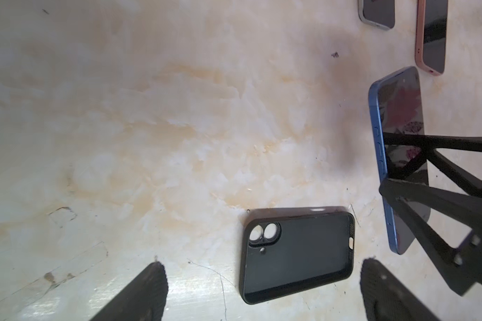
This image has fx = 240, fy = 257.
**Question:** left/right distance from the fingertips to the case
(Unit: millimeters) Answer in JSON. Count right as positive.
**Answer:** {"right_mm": 41}

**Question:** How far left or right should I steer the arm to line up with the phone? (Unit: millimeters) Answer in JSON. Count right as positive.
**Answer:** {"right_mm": 115}

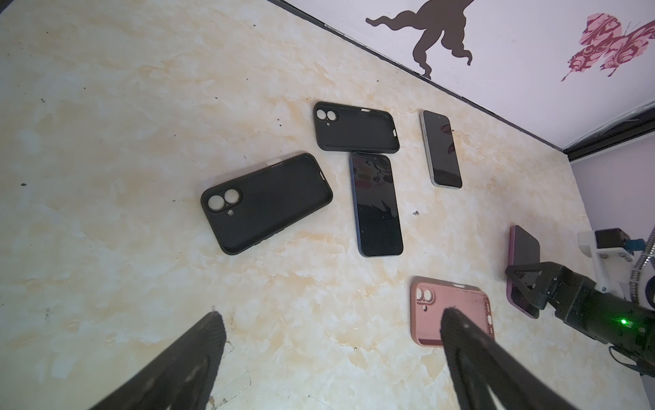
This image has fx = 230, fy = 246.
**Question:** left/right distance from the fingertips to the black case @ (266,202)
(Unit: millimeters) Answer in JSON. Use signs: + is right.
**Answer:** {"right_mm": -76}

